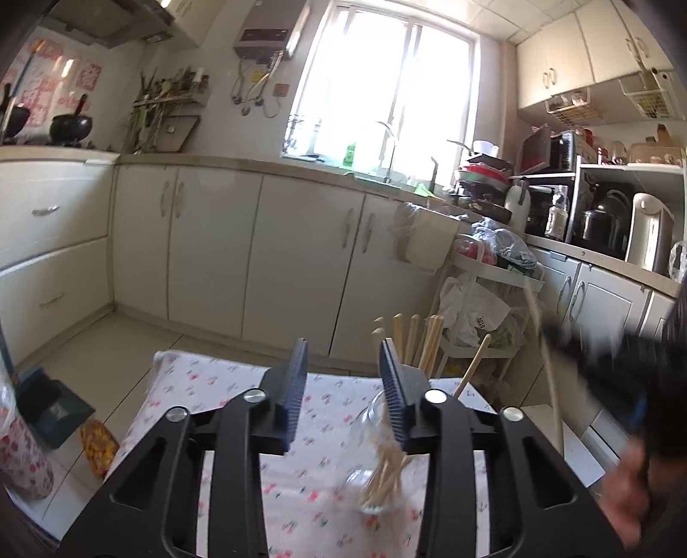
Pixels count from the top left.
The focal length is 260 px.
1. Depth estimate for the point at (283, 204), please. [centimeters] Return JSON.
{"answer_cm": 90}
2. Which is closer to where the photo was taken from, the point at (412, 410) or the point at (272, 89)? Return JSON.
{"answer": "point at (412, 410)"}
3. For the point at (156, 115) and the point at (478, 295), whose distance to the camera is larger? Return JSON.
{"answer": "point at (156, 115)"}
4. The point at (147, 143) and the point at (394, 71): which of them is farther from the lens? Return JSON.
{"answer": "point at (394, 71)"}
